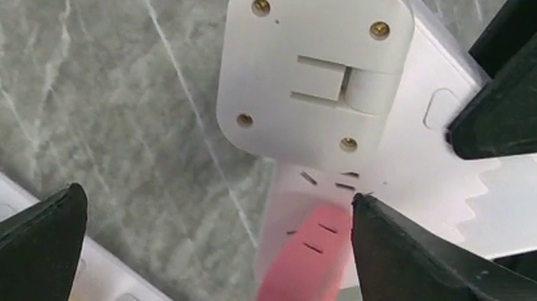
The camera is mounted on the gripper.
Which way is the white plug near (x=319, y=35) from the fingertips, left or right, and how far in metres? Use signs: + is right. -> 0.029
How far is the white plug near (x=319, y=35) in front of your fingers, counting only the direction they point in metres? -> 0.038
